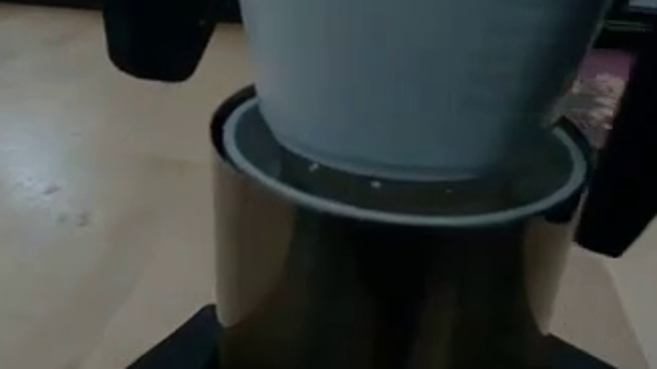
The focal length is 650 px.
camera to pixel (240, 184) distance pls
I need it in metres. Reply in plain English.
The range from the camera to pixel (240, 184) is 0.065 m.
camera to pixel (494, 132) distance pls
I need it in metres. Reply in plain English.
The range from the camera to pixel (494, 132) is 0.061 m.
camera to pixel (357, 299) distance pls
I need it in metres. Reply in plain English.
The range from the camera to pixel (357, 299) is 0.063 m.
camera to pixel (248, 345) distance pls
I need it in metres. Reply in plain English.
The range from the camera to pixel (248, 345) is 0.072 m.
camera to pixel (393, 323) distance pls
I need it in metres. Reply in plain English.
The range from the camera to pixel (393, 323) is 0.064 m.
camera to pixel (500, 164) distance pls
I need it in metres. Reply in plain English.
The range from the camera to pixel (500, 164) is 0.064 m.
